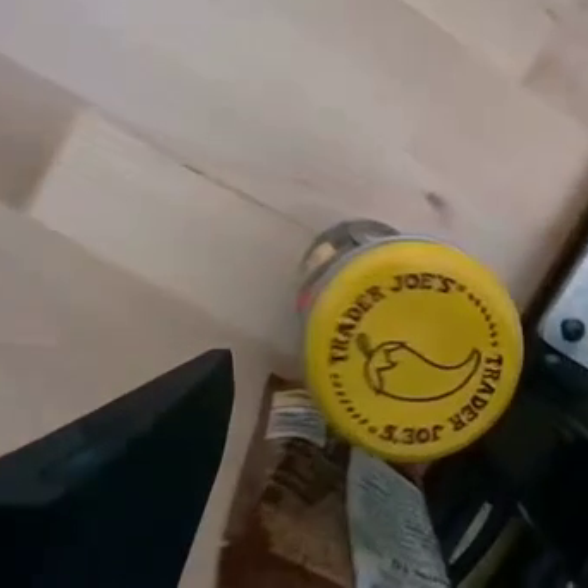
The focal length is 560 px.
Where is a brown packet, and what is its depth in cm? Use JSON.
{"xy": [330, 511], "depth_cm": 15.4}
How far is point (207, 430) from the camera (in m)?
0.091
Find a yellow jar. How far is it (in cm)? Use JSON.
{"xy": [411, 346], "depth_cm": 12.4}
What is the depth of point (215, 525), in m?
0.237
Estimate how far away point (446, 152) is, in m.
0.224
